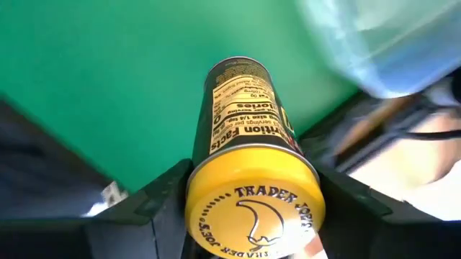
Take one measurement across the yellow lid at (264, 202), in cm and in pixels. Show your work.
Actual size ≈ 4.2 cm
Opposite edges: (186, 202), (323, 202)
Size in pixels = 323 − 186 = 137 px
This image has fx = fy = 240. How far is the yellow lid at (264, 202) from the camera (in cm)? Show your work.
Depth = focal length × actual size ÷ size in pixels = 240 × 4.2 ÷ 137 = 7.4 cm
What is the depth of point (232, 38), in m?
0.228
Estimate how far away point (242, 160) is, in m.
0.069
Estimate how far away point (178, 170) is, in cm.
8.7
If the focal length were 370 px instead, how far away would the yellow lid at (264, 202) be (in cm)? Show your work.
Depth = focal length × actual size ÷ size in pixels = 370 × 4.2 ÷ 137 = 11.3 cm
